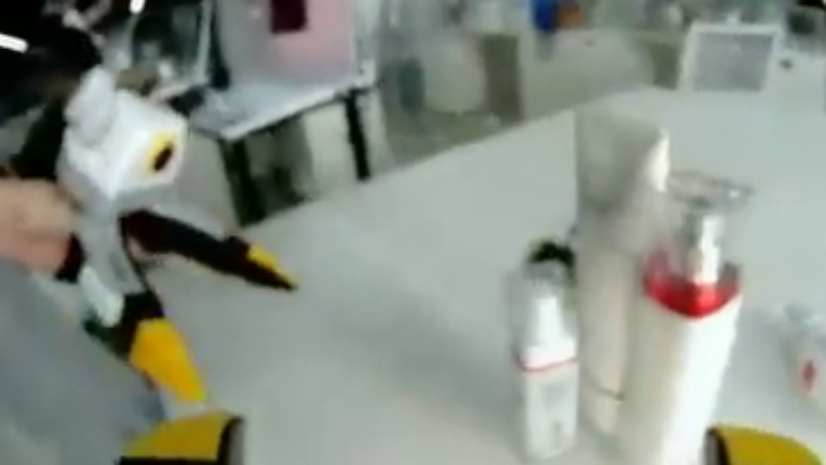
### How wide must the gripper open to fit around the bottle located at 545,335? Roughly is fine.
3 centimeters, roughly.

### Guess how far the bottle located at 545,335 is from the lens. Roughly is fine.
The bottle located at 545,335 sits about 21 centimeters away.

